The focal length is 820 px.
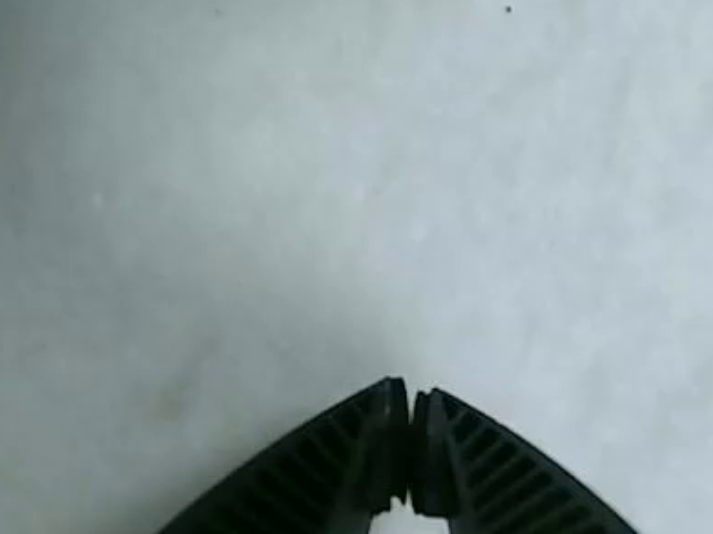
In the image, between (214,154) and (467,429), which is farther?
(214,154)

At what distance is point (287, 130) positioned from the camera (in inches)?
5.58

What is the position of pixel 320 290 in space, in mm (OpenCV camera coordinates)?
(-6, 4, 139)

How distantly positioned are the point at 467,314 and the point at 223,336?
0.041 meters

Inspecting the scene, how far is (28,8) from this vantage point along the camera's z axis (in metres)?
0.141

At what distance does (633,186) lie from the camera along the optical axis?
0.473 feet

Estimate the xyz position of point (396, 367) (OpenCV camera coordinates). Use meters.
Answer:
(0.007, 0.017, 0.138)

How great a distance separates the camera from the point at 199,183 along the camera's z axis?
0.458 ft

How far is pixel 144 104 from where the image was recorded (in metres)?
0.141

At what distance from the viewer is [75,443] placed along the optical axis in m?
0.134

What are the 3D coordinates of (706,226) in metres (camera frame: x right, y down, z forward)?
(0.063, -0.007, 0.144)

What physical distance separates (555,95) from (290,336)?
6.3cm

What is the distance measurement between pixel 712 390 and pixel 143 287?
0.326 ft

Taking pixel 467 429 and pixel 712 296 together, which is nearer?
pixel 467 429

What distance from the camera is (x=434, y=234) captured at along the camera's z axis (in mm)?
141

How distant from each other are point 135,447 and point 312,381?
29 millimetres

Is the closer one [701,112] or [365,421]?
[365,421]

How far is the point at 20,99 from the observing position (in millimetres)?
140

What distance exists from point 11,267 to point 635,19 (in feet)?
0.374

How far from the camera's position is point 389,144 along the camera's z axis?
0.468ft

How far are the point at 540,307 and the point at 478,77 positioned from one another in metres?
0.042
